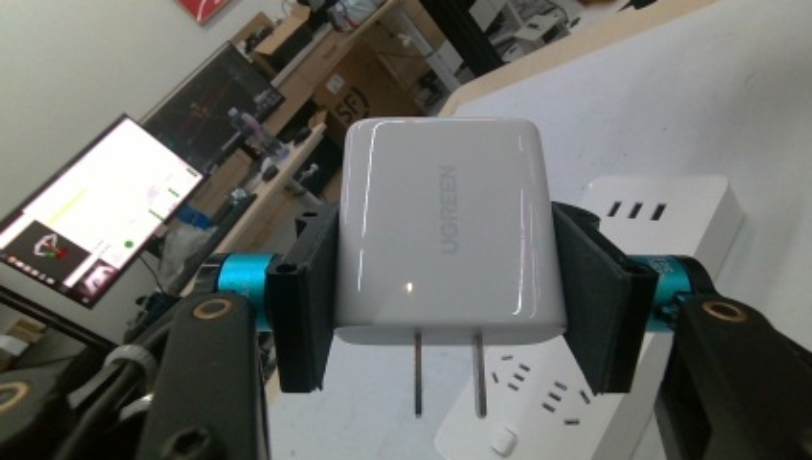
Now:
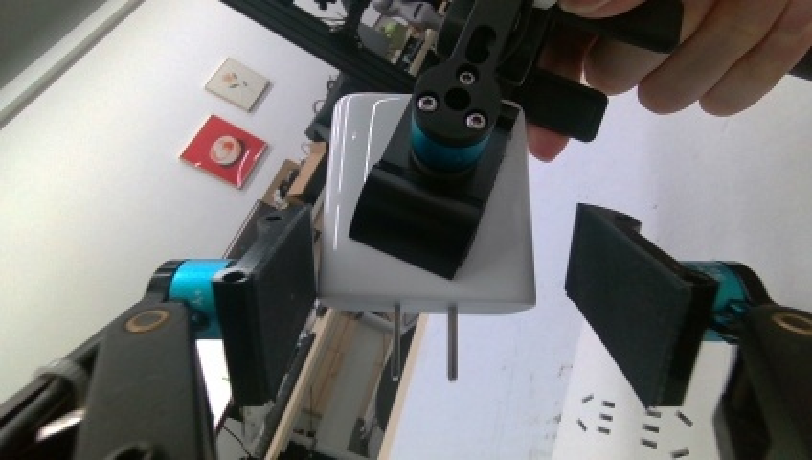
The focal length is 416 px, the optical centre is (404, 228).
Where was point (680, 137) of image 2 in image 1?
[706, 76]
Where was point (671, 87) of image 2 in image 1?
out of view
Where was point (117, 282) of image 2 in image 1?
[33, 80]
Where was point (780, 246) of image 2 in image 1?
[760, 168]
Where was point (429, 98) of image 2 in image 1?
moved
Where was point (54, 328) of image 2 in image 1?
out of view
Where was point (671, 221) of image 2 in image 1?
[674, 140]
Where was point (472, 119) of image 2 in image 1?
moved
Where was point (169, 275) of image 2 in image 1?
on the gripper
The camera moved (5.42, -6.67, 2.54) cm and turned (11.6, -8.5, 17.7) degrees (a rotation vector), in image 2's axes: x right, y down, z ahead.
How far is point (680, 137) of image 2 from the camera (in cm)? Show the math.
Match in image 1: (706, 76)
Lens distortion: small
Corrected for the turn = (706, 76) rotated by (-11.6, 8.5, -17.7) degrees = (729, 58)
Shift in y = 58 − 137 = -79 px
Pixels from centre = 58 − 228 = -170 px
Depth = (focal length × move down − pixels from centre × move ahead) / shift = (416 × (-6.67) − (-170) × 2.54) / (-79) = (-2774.72 − (-431.8)) / (-79) = -2342.92 / (-79) = 29.7 cm
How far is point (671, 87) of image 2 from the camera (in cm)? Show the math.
Match in image 1: out of view, so can't triangulate
Depth ≈ 14.0 cm
